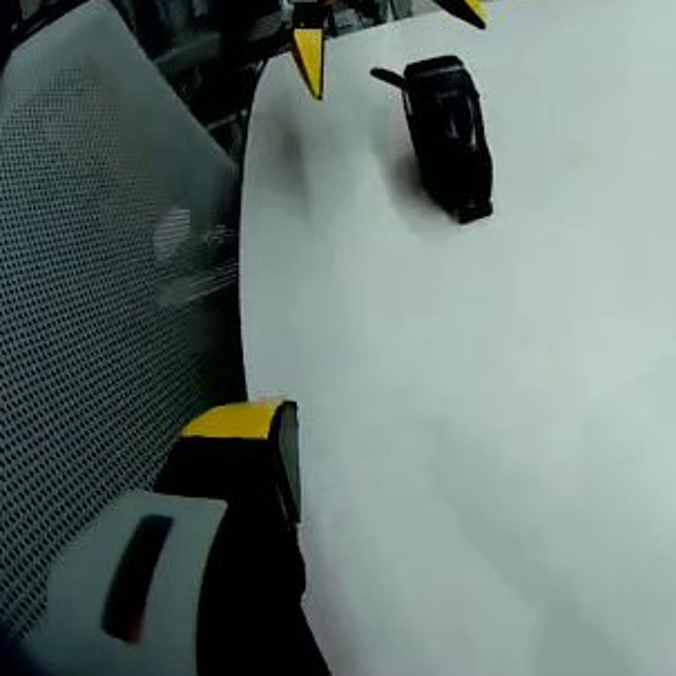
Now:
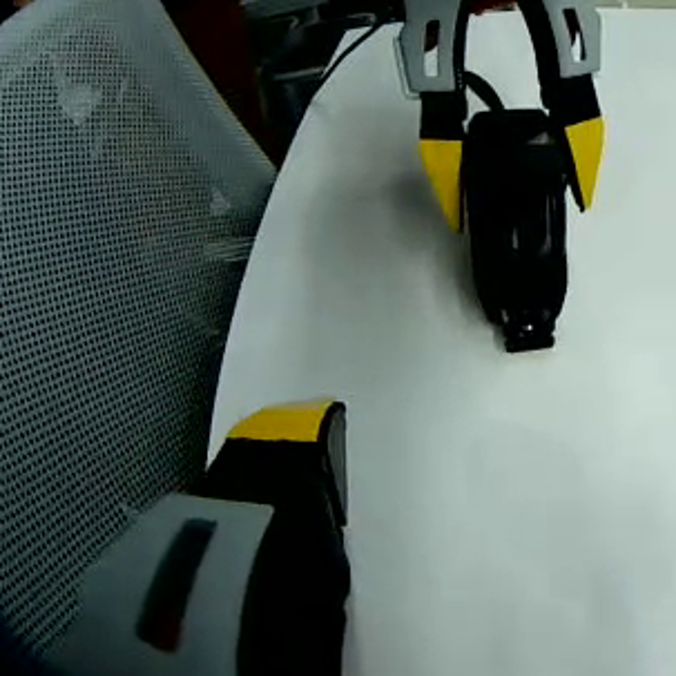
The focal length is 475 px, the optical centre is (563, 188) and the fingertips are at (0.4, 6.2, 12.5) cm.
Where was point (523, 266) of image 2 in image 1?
[459, 159]
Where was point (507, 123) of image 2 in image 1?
[426, 65]
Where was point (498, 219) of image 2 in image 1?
[436, 115]
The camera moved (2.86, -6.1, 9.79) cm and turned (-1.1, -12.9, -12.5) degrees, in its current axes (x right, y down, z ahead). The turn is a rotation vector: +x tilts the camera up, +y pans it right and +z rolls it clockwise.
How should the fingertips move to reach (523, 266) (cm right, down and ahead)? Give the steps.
In image 1: (459, 159)
Lens distortion: small
With the camera's turn undone = (459, 159) rotated by (1.1, 12.9, 12.5) degrees = (576, 141)
Shift in y = 141 - 266 = -125 px
Pixels from centre = 141 - 188 = -47 px
Depth = (focal length * move down - pixels from centre * move ahead) / shift = (475 * (-6.1) - (-47) * 9.79) / (-125) = (-2897.5 - (-460.13)) / (-125) = -2437.37 / (-125) = 19.5 cm
Right of the camera = (x - centre x) * depth / focal length = (523 - 563) * 19.5 / 475 = -1.6 cm
Down from the camera = (y - centre y) * depth / focal length = (266 - 188) * 19.5 / 475 = 3.2 cm
Offset = (right, down, depth) - fingertips = (-1.6, 3.2, 19.5) - (0.4, 6.2, 12.5) = (-2.0, -3.0, 7.0) cm
Would the fingertips close on that exact spot? no
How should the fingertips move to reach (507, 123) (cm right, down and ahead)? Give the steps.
In image 1: (426, 65)
Lens distortion: too large to triangulate
Depth ≈ 21.1 cm
Right of the camera = (x - centre x) * depth / focal length = (507 - 563) * 21.1 / 475 = -2.5 cm
Down from the camera = (y - centre y) * depth / focal length = (123 - 188) * 21.1 / 475 = -2.9 cm
Offset = (right, down, depth) - fingertips = (-2.5, -2.9, 21.1) - (0.4, 6.2, 12.5) = (-2.9, -9.1, 8.6) cm
Would the fingertips close on that exact spot? no
